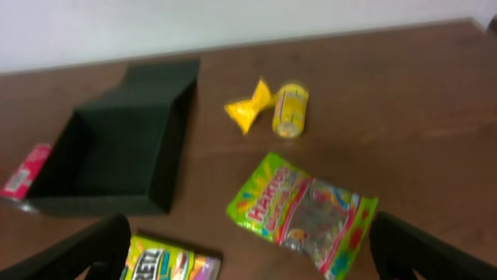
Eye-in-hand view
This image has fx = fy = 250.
Question: What's the straight-line gap from fingertip to the can in inches?
Answer: 15.2 inches

Question: depth of the green candy bag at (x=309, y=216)
Measure in inches.
Answer: 13.5 inches

Question: what's the side-to-side gap from the fingers to the green candy bag
Measure in inches.
Answer: right by 3.3 inches

